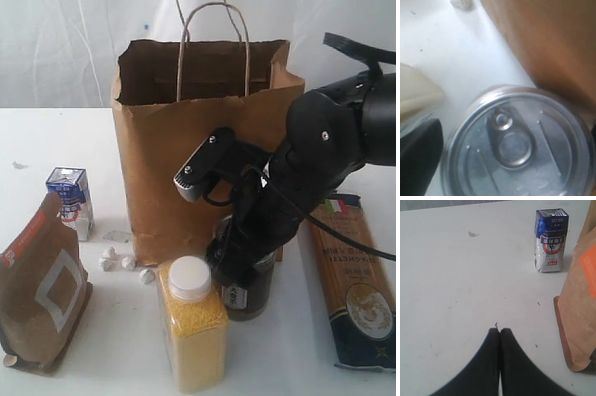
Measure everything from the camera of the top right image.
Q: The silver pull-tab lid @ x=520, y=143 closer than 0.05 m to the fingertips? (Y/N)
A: Y
